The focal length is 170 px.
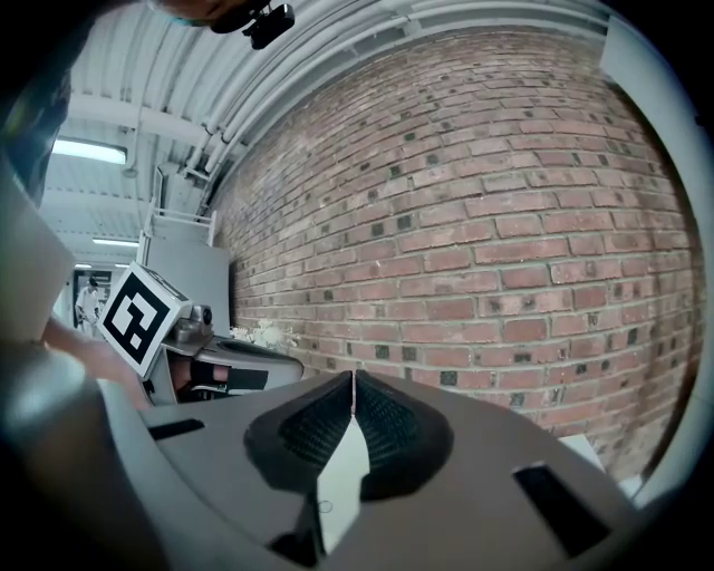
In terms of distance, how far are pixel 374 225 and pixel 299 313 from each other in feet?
1.388

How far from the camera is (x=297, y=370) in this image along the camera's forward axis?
0.507 feet

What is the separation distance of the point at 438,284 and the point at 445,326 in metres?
0.100

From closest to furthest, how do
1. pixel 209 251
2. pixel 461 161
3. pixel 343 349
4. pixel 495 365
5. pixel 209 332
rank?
pixel 209 332, pixel 495 365, pixel 461 161, pixel 343 349, pixel 209 251

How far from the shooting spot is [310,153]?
64.1 centimetres

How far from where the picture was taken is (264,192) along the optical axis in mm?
839

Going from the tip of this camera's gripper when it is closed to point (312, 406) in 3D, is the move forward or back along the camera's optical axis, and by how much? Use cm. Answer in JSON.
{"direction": "back", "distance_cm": 4.3}

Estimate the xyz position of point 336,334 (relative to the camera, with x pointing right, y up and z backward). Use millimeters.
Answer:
(-62, -149, -536)

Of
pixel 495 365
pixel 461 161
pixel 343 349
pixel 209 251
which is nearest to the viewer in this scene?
pixel 495 365

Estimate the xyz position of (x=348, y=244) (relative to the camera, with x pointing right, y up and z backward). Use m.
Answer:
(-0.021, 0.136, -0.516)

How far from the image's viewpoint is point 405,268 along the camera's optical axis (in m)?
0.422

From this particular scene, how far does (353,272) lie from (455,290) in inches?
11.32

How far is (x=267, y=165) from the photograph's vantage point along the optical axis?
2.846ft

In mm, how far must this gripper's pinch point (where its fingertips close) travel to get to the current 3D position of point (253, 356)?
98

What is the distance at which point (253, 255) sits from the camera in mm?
855

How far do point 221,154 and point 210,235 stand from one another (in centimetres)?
75.2

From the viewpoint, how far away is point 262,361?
0.137 metres

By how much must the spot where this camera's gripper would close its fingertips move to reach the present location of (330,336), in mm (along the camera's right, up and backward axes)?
(-75, -108, -441)

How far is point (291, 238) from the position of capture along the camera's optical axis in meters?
0.672

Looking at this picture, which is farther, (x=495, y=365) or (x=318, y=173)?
(x=318, y=173)

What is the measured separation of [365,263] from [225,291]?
0.933 m

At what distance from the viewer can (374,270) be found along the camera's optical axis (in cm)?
46.9

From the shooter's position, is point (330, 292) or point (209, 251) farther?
point (209, 251)

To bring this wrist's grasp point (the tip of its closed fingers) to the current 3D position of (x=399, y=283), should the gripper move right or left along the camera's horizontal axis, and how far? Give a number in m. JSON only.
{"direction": "right", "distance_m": 0.124}

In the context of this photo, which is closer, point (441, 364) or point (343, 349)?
point (441, 364)

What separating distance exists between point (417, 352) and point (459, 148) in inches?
22.12

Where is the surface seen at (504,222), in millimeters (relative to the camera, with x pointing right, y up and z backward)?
(341, 150, -294)
